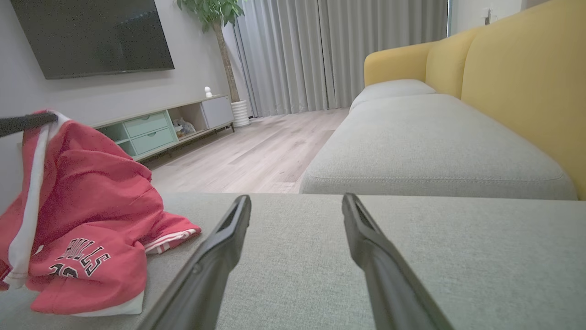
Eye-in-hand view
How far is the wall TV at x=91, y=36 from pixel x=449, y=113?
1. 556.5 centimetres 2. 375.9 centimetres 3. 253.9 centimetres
3
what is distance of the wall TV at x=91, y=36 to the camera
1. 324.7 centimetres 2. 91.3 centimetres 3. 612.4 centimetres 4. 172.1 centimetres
4
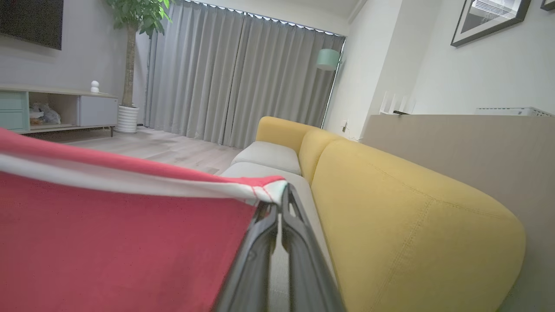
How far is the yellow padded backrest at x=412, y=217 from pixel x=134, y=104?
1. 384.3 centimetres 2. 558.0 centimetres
1
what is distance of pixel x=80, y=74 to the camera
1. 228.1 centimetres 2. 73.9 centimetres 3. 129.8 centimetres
1
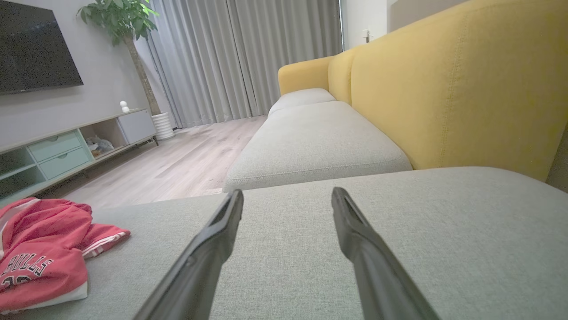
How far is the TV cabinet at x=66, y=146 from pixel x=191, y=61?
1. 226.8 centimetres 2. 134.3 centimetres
1
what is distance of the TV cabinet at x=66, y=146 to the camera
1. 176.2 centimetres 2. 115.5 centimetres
1
